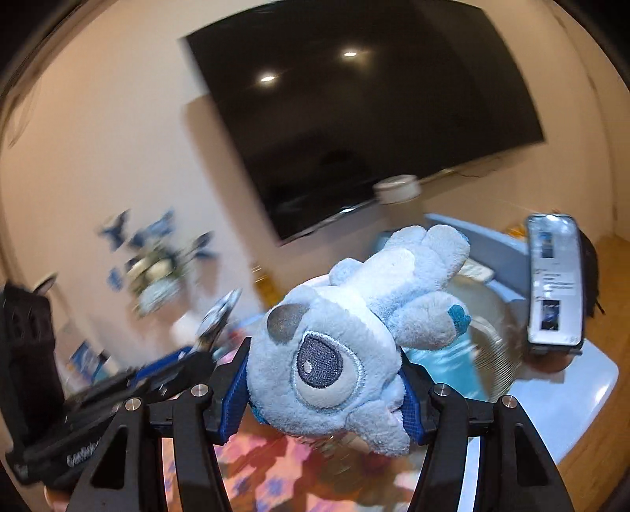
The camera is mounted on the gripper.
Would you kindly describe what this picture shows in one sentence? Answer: A tilted indoor view shows a gripper with a soft pale blue toy between its jaws, with a large dark television on the wall, a flower decoration and a lit phone in the background.
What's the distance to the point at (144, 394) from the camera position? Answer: About 9.2 centimeters.
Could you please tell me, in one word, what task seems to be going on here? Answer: Grasping
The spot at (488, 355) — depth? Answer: About 23.9 centimeters.
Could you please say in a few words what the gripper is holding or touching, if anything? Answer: A pale blue and white plush toy
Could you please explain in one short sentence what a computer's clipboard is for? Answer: It temporarily stores copied or cut content so that it can be pasted elsewhere.
